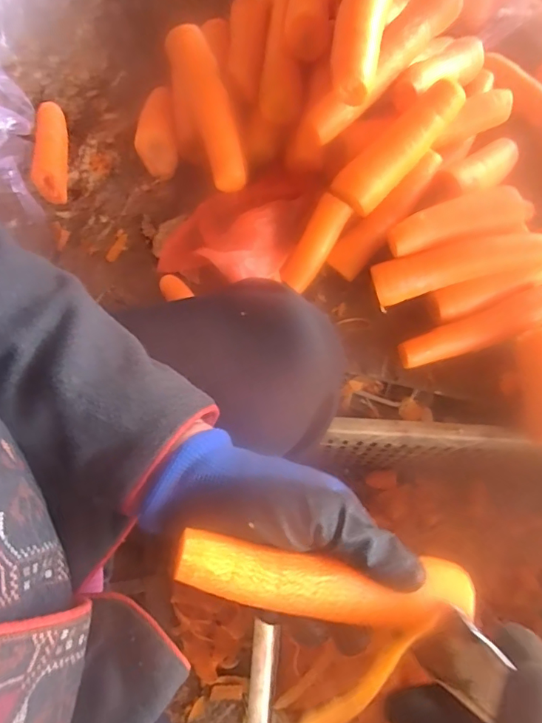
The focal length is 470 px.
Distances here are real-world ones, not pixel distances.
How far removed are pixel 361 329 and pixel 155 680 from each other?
364mm

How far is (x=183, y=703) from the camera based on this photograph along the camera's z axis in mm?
647

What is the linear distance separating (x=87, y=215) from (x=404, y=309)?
0.371m

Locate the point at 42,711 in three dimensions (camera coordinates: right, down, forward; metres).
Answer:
(-0.098, 0.150, 0.195)

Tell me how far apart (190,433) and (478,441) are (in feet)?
1.121

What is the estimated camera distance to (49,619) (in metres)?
0.198

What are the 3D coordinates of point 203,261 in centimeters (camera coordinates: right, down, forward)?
(-7.2, -10.6, 52.9)

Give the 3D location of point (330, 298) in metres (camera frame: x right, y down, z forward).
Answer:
(0.065, -0.066, 0.517)

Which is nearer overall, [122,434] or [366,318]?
[122,434]

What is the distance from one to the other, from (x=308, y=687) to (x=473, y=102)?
679 millimetres

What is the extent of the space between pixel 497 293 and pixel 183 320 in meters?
0.312

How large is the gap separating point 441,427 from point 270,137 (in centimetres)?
35.9

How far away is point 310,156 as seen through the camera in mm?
503

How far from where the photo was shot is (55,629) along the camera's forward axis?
7.84 inches

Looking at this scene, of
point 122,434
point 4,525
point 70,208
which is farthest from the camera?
point 70,208

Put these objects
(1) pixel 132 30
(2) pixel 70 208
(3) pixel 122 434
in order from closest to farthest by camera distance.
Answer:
(3) pixel 122 434 < (2) pixel 70 208 < (1) pixel 132 30

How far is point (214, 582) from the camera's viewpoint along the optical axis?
221 millimetres

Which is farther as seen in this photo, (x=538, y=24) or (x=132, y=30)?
(x=132, y=30)

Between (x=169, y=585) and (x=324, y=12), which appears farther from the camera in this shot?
(x=169, y=585)

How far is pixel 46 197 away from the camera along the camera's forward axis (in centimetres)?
56.8

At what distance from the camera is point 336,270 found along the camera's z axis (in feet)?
1.686

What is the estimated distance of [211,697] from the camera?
2.112 feet

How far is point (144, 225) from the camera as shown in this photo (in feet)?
1.828
